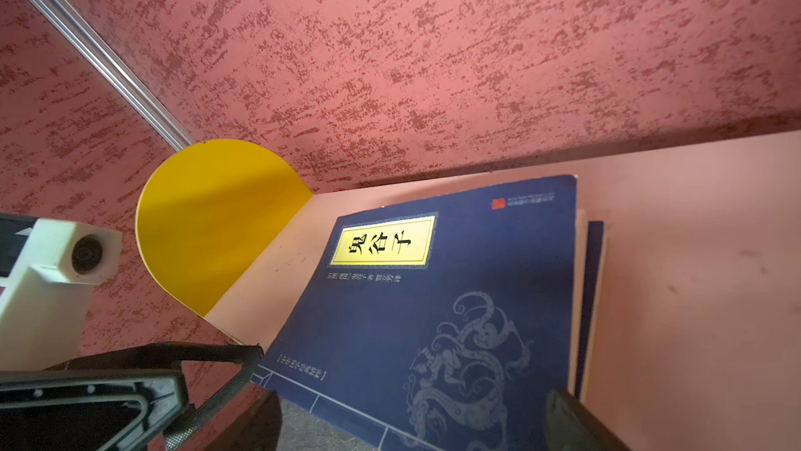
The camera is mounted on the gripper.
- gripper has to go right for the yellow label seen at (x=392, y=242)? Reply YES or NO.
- NO
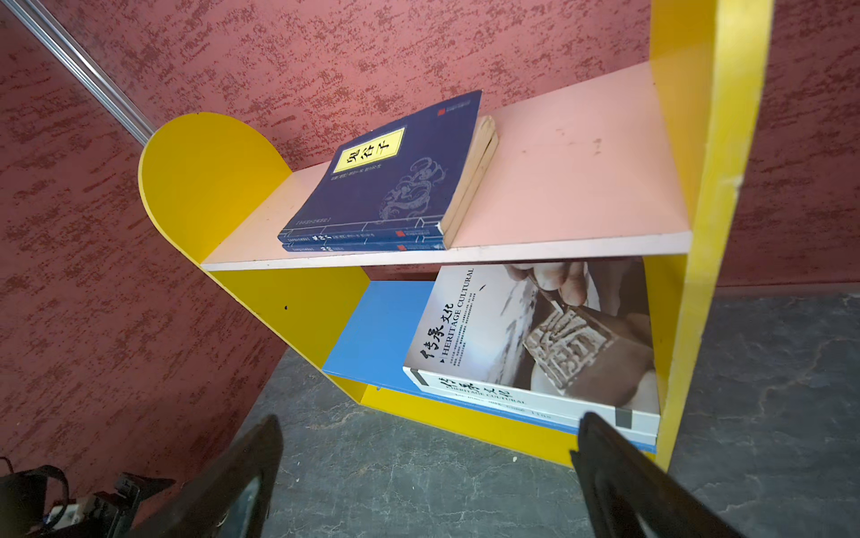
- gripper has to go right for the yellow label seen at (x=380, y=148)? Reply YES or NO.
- NO
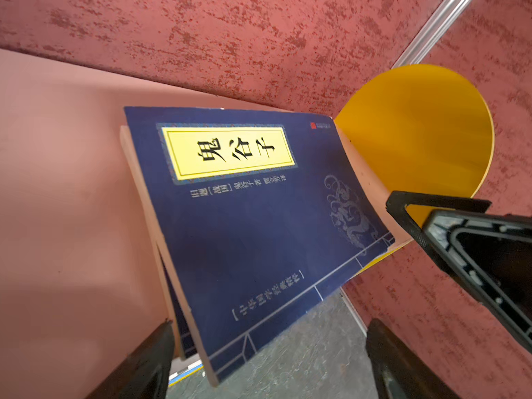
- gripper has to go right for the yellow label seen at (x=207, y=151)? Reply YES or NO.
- NO
